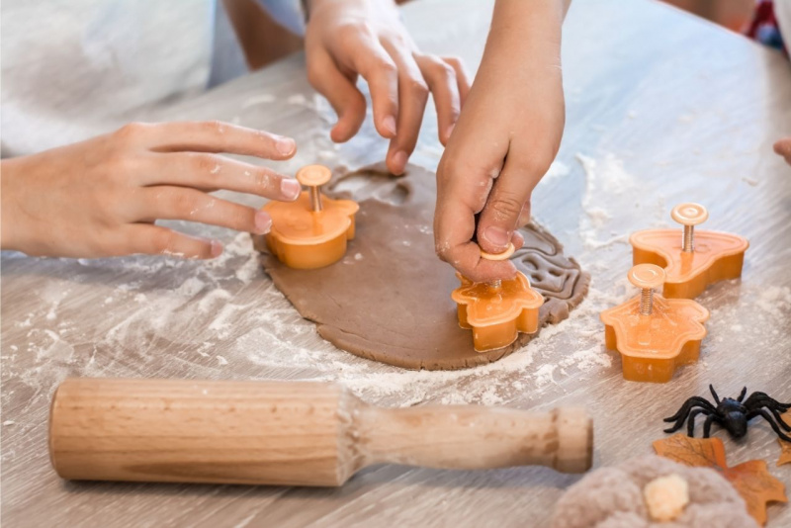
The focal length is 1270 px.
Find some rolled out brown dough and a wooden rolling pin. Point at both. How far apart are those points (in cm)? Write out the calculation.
Rolled out brown dough: at (411, 279), depth ≈ 68.2 cm
Wooden rolling pin: at (287, 433), depth ≈ 54.6 cm
Gap across the image ≈ 8.5 cm
Depth gap = 68.2 - 54.6 = 13.6 cm
Total distance = sqrt(gap across the image^2 + depth gap^2) = sqrt(8.5^2 + 13.6^2) = 16.0 cm
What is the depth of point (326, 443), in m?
0.55
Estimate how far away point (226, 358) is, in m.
0.65
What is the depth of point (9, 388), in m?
0.64
